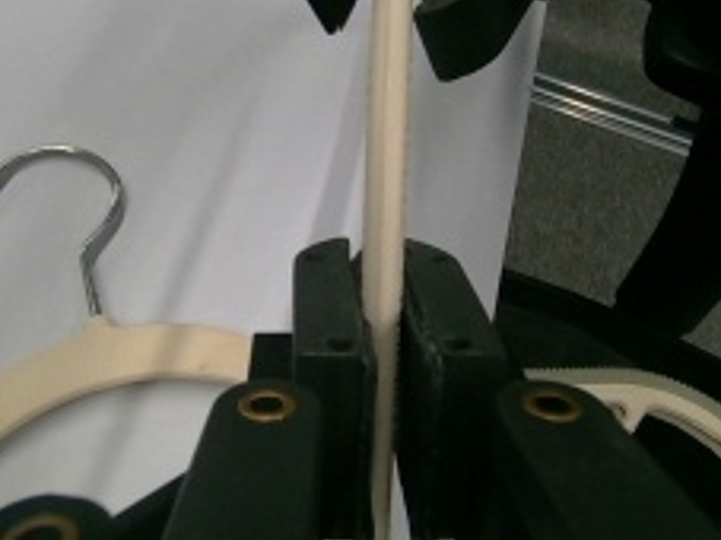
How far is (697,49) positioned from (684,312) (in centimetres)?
23.2

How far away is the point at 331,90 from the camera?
0.301 metres

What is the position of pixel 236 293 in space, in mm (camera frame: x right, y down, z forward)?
(-44, 8, 240)

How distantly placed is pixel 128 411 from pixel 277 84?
6.13 inches

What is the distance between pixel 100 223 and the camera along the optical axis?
0.789ft

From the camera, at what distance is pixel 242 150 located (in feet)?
0.896

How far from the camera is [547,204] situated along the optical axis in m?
1.165

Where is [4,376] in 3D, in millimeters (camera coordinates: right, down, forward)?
(-110, 33, 203)

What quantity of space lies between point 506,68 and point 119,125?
0.181 m

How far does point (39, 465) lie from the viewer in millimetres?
195

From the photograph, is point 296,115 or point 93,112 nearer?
point 93,112

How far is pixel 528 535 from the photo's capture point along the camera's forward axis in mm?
70

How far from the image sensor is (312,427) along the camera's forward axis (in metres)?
0.069

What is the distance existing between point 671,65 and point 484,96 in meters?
0.109

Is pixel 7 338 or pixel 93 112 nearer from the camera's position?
pixel 7 338

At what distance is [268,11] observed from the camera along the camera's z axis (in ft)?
1.047

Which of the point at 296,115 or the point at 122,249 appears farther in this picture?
the point at 296,115

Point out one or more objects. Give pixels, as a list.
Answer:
- cream plastic hanger [385, 115]
